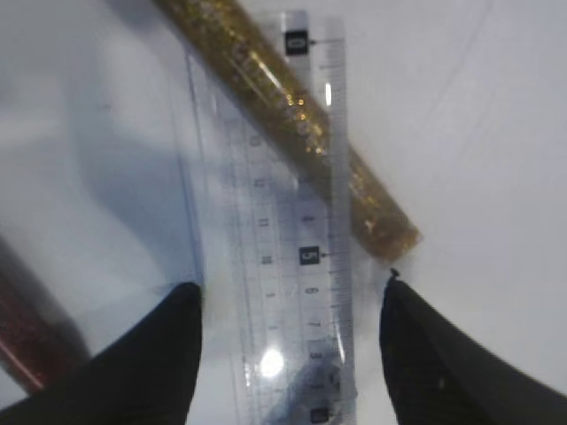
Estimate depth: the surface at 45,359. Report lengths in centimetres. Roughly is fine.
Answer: Around 12 centimetres.
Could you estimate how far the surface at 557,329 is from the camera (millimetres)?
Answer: About 132 millimetres.
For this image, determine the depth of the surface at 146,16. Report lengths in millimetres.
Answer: It's about 98 millimetres away.
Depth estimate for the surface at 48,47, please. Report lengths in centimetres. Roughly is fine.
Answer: I'd estimate 10 centimetres.
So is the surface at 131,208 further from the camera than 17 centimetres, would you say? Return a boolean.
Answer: false
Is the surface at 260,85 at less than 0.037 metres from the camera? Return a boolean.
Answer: false
